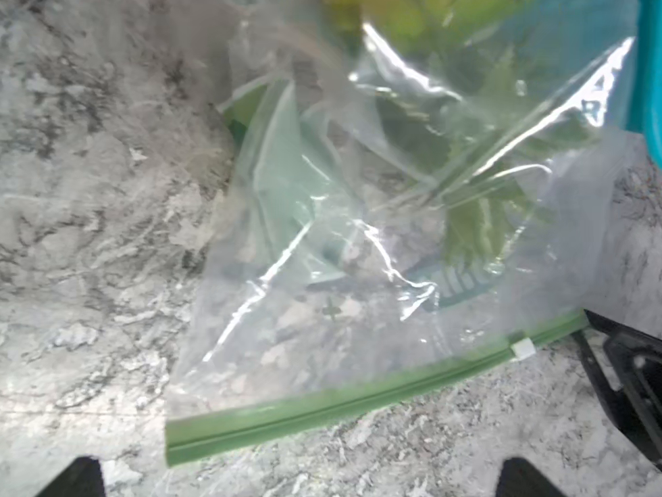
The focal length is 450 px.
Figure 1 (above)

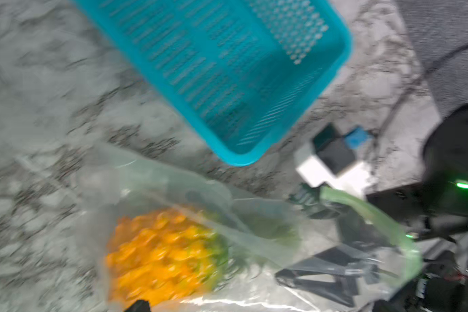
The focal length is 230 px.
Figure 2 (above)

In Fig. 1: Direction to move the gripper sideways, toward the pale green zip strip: left.
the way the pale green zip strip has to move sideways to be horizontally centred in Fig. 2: left.
